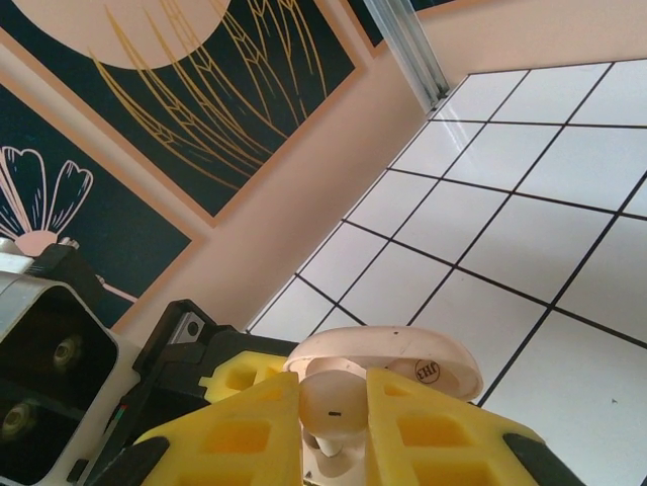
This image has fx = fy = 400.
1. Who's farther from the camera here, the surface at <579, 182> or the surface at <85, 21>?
surface at <85, 21>
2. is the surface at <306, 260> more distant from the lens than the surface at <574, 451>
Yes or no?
yes
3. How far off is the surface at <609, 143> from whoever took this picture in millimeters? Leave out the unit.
377
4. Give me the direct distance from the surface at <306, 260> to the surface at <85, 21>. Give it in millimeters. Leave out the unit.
374
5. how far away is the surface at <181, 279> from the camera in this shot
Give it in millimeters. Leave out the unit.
552
